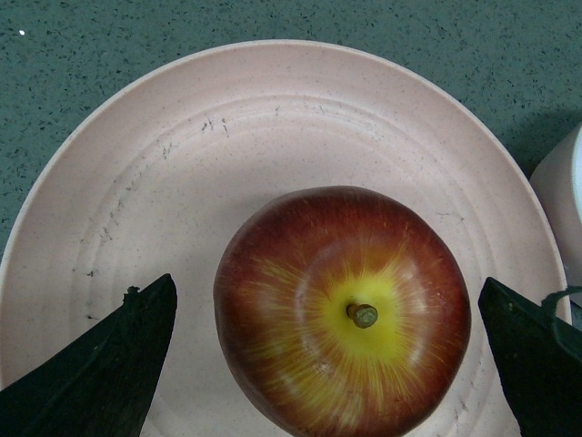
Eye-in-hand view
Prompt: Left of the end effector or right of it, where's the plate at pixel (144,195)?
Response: Left.

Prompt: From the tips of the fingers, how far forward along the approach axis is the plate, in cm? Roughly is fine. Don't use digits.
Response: Seven centimetres.

